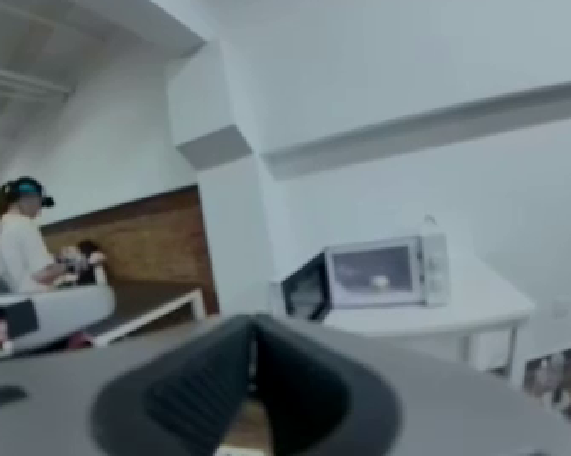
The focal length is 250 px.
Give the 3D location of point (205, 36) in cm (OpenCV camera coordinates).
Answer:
(-40.6, -102.5, 109.3)

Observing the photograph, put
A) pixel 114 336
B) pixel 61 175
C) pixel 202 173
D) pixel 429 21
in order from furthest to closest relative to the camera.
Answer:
pixel 61 175, pixel 202 173, pixel 114 336, pixel 429 21

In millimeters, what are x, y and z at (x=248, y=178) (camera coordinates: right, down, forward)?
(-190, -253, 1285)

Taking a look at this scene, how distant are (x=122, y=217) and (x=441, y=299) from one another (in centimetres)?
225.3

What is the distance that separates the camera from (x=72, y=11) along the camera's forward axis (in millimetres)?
1260

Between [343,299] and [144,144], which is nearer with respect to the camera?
[343,299]

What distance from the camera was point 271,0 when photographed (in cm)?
110.6

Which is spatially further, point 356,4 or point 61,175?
point 61,175

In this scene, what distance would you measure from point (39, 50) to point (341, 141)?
305.7cm

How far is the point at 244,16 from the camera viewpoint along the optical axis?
1170 mm

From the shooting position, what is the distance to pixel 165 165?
1554 millimetres

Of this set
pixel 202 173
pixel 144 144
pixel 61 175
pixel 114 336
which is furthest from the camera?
pixel 61 175

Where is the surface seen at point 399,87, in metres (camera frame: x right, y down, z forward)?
(0.522, -0.605, 1.000)

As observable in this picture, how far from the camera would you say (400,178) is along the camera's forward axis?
1.208 meters

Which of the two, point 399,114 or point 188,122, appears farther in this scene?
point 188,122

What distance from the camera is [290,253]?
4.786 ft

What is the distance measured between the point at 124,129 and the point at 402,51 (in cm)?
194.5

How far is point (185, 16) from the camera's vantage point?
0.938 metres

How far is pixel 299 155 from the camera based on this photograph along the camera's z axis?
1.367 metres

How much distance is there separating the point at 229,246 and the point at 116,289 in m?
1.160

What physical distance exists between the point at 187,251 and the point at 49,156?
2.301 metres

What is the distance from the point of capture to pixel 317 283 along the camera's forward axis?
0.877m

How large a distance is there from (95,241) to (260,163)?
2002 millimetres
